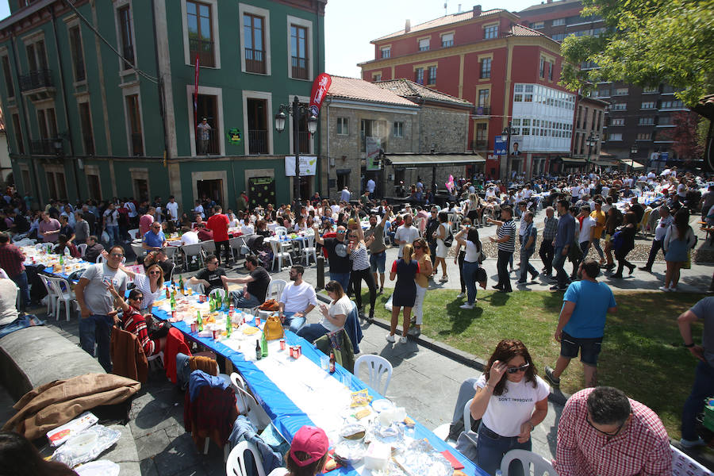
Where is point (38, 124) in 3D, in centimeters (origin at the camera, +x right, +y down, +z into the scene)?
(-1894, -677, 2280)

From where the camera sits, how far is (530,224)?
8.96 m

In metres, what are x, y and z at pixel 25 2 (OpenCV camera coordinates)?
(-18.64, -13.24, 21.58)

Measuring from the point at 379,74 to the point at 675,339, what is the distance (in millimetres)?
41863

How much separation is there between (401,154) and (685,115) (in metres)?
44.8

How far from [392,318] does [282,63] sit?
15.9 meters

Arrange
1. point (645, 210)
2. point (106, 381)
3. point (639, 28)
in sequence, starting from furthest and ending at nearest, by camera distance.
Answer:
point (645, 210) > point (639, 28) > point (106, 381)

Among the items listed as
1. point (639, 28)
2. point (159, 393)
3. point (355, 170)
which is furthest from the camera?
point (355, 170)

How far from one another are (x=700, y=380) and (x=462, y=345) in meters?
2.96

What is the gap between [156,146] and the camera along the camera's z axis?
15688 millimetres

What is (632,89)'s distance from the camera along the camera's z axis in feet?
202

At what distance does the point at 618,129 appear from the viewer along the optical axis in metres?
64.5

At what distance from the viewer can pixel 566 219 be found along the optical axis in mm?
8219

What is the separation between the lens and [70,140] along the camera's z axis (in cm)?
2044

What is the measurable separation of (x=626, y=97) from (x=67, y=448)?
7956 centimetres

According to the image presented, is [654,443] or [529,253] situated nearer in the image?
[654,443]

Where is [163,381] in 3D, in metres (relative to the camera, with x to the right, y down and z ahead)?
(-2.75, 2.05, 5.46)

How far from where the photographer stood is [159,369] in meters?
5.68

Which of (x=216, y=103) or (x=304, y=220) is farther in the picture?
(x=216, y=103)

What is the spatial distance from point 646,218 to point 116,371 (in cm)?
1716

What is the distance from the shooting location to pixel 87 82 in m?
18.4

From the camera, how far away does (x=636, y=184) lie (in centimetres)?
2734

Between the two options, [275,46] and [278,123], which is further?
[275,46]
